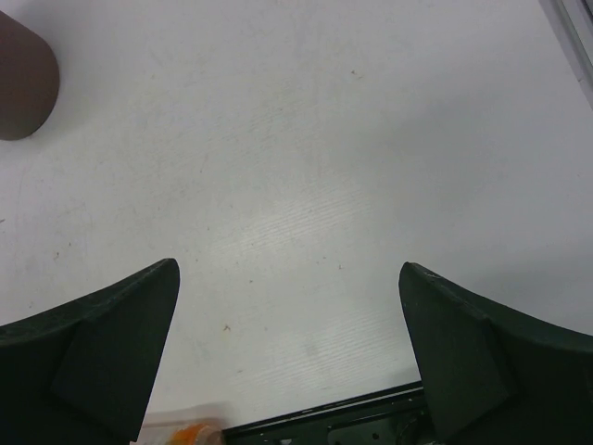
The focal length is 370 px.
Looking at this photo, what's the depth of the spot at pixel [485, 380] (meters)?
Approx. 0.082 meters.

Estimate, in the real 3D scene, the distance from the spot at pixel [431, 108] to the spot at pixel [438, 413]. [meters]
Approx. 0.323 meters.

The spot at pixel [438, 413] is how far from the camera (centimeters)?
Approx. 10.8 centimeters.

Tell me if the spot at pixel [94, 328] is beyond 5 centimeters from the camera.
Yes.

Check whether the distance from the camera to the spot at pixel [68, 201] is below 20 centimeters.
No.

